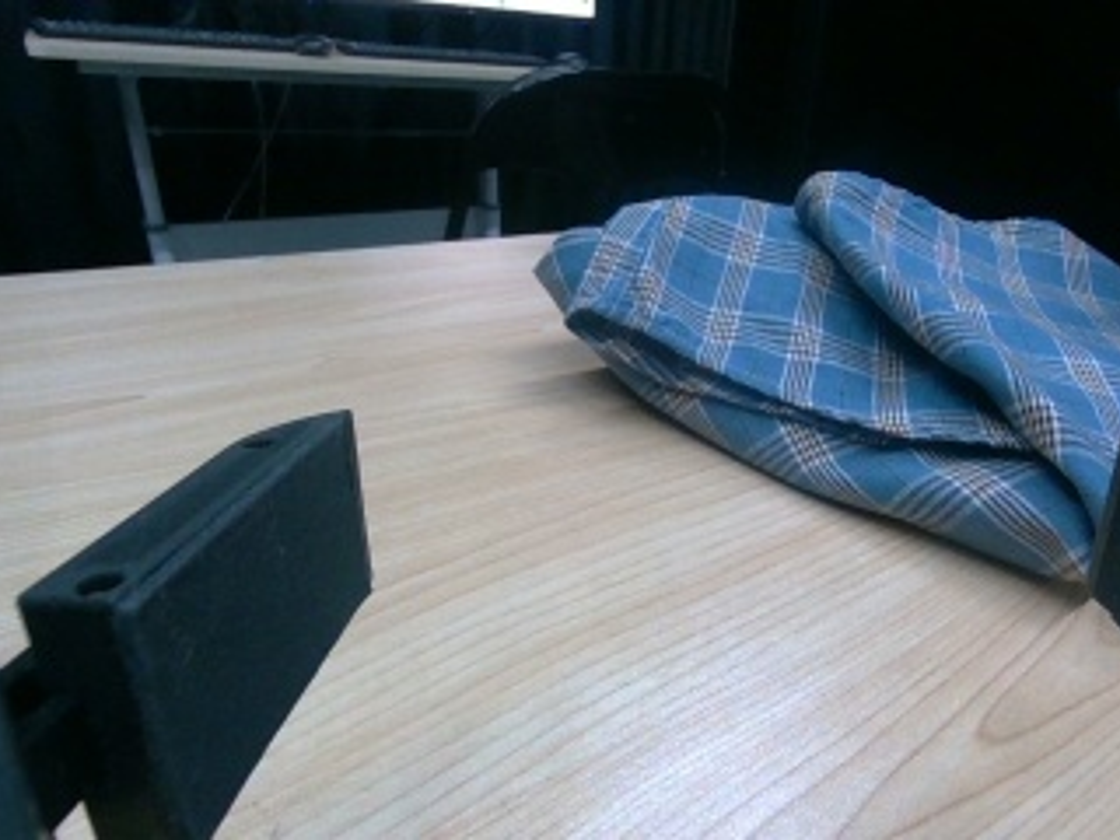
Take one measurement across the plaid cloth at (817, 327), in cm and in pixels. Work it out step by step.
Real size ≈ 21.7 cm
Opposite edges: (560, 235), (1106, 431)
Apparent size = √((1106 − 560)² + (431 − 235)²) = 580 px
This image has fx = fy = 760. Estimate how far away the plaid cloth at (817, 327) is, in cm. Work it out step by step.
Depth = focal length × real size / apparent size = 760 × 21.7 / 580 = 28.4 cm
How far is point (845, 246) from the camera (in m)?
0.297
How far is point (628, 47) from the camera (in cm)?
195.3
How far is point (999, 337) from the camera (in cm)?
26.2
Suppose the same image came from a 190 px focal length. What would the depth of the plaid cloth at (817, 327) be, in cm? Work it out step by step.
Depth = focal length × real size / apparent size = 190 × 21.7 / 580 = 7.1 cm
